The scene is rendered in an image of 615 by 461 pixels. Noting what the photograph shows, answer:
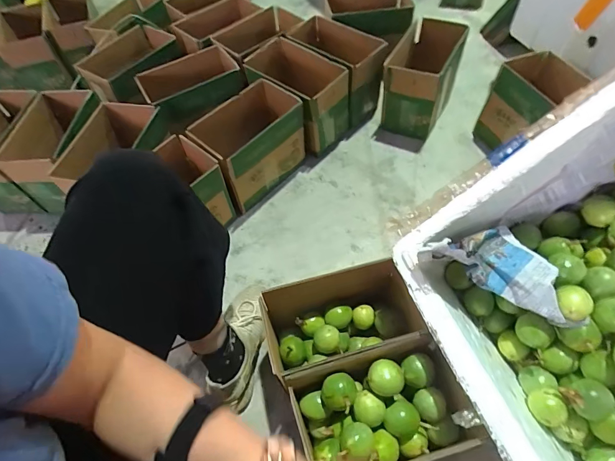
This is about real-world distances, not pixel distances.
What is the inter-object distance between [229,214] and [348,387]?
1.654ft

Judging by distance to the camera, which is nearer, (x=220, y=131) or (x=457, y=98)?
(x=220, y=131)

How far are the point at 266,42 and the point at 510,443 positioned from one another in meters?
0.942

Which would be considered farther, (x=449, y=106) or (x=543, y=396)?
(x=449, y=106)

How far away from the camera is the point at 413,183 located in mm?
947

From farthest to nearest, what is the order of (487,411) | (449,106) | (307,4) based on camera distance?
(307,4)
(449,106)
(487,411)

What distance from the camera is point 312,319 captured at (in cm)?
65.6

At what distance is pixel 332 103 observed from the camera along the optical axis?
0.912 metres

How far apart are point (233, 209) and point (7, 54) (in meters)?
0.864

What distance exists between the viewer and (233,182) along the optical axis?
803 millimetres

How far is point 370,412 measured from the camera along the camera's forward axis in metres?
0.506

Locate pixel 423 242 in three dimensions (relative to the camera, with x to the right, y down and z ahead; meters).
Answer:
(0.167, 0.017, 0.528)

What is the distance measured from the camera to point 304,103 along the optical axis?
0.844 m

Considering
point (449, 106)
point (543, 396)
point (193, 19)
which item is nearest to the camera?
point (543, 396)

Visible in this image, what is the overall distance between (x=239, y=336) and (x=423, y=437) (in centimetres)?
33.2

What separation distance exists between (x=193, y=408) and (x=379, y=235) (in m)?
0.592

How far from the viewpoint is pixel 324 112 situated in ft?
2.970

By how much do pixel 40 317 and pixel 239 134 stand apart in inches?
24.55

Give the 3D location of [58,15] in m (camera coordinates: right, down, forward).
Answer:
(-0.827, -0.714, 1.217)

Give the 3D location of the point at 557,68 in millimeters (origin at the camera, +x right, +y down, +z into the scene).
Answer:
(616, -400, 904)

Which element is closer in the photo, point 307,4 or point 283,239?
point 283,239

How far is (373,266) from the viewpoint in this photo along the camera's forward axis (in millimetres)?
599

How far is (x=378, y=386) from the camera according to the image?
0.504m
